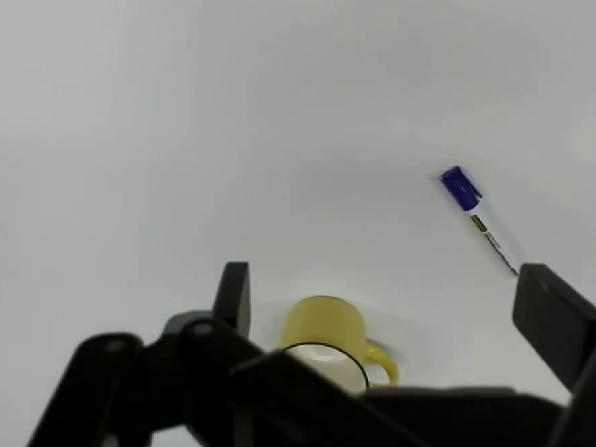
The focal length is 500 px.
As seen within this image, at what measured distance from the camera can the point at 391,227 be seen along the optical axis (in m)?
0.48

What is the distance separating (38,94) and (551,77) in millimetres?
453

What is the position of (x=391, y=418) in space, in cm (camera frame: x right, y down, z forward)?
(1.5, 3.2, 8.3)

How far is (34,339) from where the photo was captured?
61.1 centimetres

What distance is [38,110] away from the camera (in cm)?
47.4

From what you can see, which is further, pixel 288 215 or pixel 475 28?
pixel 288 215

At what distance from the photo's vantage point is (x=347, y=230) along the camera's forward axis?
19.05 inches

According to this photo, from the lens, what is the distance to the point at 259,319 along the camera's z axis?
546mm

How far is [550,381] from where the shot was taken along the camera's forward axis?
1.725 feet

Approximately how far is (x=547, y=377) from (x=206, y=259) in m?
0.38

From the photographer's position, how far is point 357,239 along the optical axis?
487 millimetres

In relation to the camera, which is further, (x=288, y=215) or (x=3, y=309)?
(x=3, y=309)

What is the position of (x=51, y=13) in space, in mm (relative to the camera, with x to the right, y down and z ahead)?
(-215, -184, 432)

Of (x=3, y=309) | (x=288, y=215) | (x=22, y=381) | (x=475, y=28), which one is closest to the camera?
(x=475, y=28)

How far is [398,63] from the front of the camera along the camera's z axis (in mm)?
410

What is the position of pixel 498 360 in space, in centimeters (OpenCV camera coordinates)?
(21.0, 14.4, 52.5)

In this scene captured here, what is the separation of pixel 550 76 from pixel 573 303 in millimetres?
329

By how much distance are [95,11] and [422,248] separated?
36.5 cm

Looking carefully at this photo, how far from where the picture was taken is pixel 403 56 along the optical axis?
1.337ft

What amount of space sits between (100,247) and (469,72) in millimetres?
404

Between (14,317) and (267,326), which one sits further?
(14,317)

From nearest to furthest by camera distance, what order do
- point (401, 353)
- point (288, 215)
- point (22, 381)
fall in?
1. point (288, 215)
2. point (401, 353)
3. point (22, 381)

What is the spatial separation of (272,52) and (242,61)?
0.03 metres
